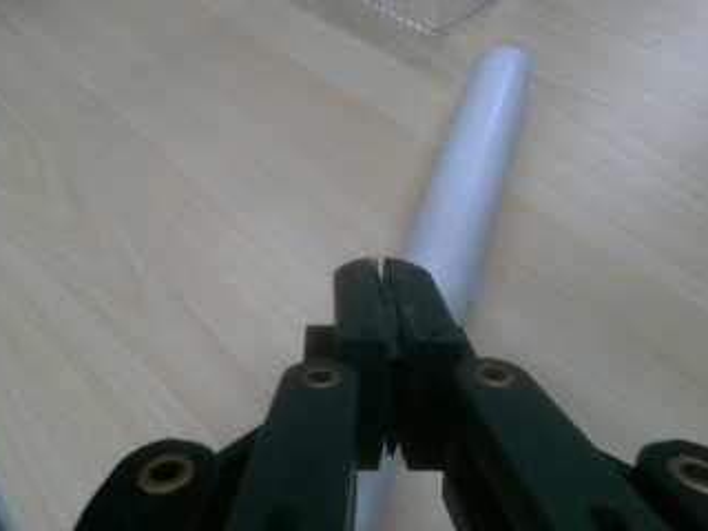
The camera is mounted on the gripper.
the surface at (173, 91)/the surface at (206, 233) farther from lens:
The surface at (173, 91)
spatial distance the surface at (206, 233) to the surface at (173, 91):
8.7 cm
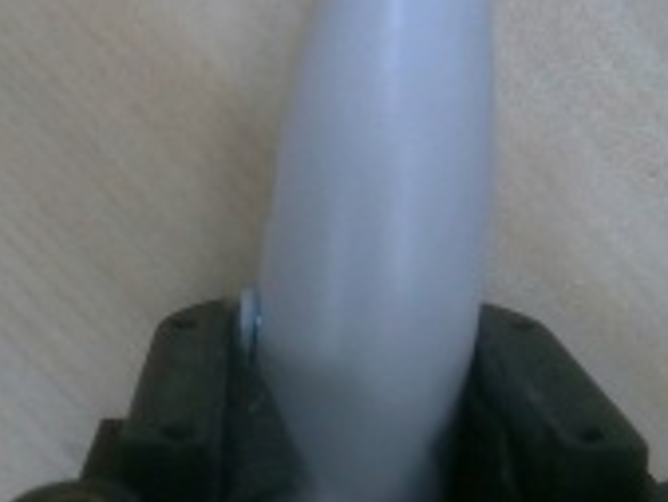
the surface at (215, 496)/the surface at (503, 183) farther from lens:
The surface at (503, 183)
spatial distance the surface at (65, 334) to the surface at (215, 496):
4.9 cm
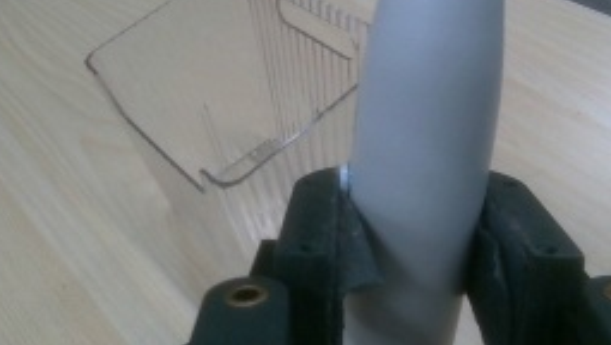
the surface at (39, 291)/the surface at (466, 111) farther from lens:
The surface at (39, 291)
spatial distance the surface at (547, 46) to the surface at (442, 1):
34.9 cm
